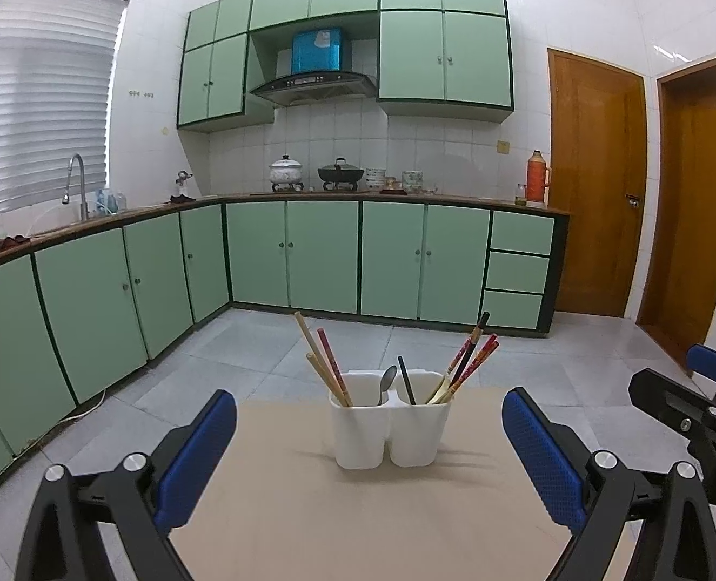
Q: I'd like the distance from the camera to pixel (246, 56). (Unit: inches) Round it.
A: approximately 69 in
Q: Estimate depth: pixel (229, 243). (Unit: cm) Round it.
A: approximately 210 cm
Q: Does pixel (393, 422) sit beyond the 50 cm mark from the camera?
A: no
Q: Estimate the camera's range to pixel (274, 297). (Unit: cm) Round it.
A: approximately 216 cm
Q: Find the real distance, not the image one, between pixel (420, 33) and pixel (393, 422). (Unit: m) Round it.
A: approximately 2.01 m
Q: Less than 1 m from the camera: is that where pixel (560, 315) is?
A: no
